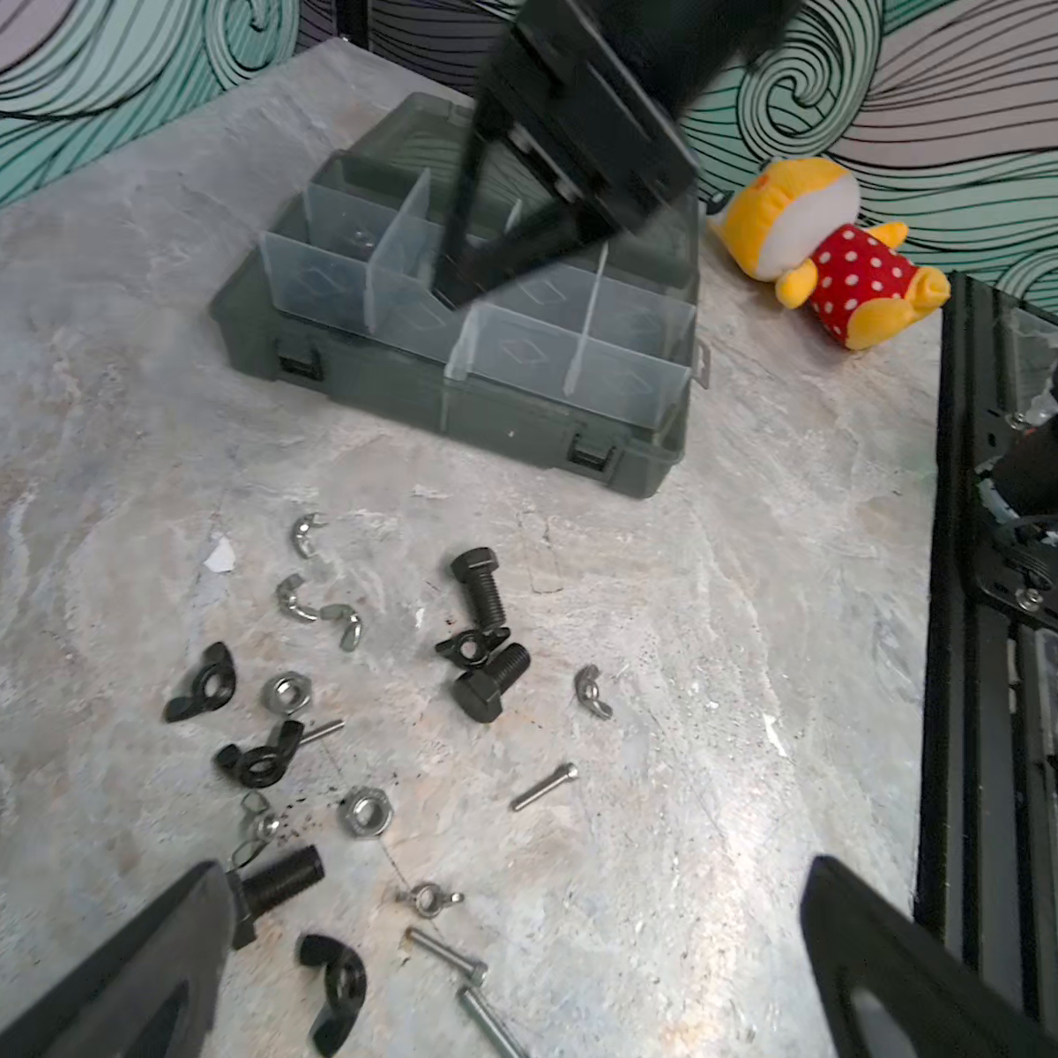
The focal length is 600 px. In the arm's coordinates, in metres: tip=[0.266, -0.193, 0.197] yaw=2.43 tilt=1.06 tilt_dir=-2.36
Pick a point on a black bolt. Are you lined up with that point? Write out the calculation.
Black bolt: pixel (480, 689)
Spot straight below the gripper: (460, 926)
Gap right in the picture ~ 0.004 m
Gap up in the picture ~ 0.093 m
Picture right, in the arm's axes = (cos(yaw), sin(yaw)) = (cos(2.43), sin(2.43)) = (-0.757, 0.653)
Picture up, in the arm's axes = (-sin(yaw), cos(yaw)) = (-0.653, -0.757)
Move = gap right * picture right + gap up * picture up = 0.004 * (-0.757, 0.653) + 0.093 * (-0.653, -0.757) = (-0.064, -0.068) m
Goal = tip + move = (0.266, -0.193) + (-0.064, -0.068) = (0.202, -0.261) m
Length of the move = sqrt((-0.064)**2 + (-0.068)**2) = 0.093 m
Lined up (within 0.02 m)? 0.093 >= 0.02, so no
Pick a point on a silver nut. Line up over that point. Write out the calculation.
Silver nut: pixel (368, 809)
Spot straight below the gripper: (460, 926)
Gap right in the picture ~ -0.044 m
Gap up in the picture ~ 0.044 m
Picture right, in the arm's axes = (cos(yaw), sin(yaw)) = (cos(2.43), sin(2.43)) = (-0.757, 0.653)
Picture up, in the arm's axes = (-sin(yaw), cos(yaw)) = (-0.653, -0.757)
Move = gap right * picture right + gap up * picture up = -0.044 * (-0.757, 0.653) + 0.044 * (-0.653, -0.757) = (0.005, -0.062) m
Goal = tip + move = (0.266, -0.193) + (0.005, -0.062) = (0.271, -0.255) m
Length of the move = sqrt(0.005**2 + (-0.062)**2) = 0.062 m
Lined up to begin with (within 0.02 m)? 0.062 >= 0.02, so no
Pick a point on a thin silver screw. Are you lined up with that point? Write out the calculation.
Thin silver screw: pixel (473, 1004)
Spot straight below the gripper: (460, 926)
Gap right in the picture ~ 0.007 m
Gap up in the picture ~ -0.025 m
Picture right, in the arm's axes = (cos(yaw), sin(yaw)) = (cos(2.43), sin(2.43)) = (-0.757, 0.653)
Picture up, in the arm's axes = (-sin(yaw), cos(yaw)) = (-0.653, -0.757)
Move = gap right * picture right + gap up * picture up = 0.007 * (-0.757, 0.653) + (-0.025) * (-0.653, -0.757) = (0.011, 0.023) m
Goal = tip + move = (0.266, -0.193) + (0.011, 0.023) = (0.277, -0.170) m
Length of the move = sqrt(0.011**2 + 0.023**2) = 0.025 m
Lined up (within 0.02 m)? 0.025 >= 0.02, so no
